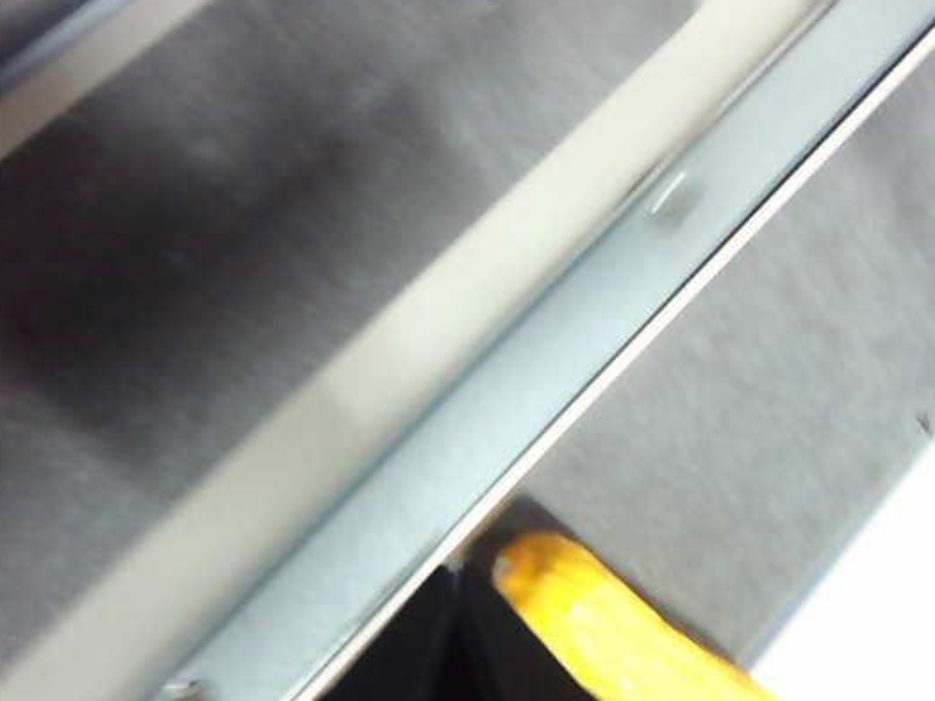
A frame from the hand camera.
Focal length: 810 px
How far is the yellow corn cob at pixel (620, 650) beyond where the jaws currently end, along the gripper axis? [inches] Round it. 4
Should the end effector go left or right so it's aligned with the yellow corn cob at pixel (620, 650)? right
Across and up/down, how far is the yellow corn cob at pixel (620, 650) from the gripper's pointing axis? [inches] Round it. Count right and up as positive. 2, -4
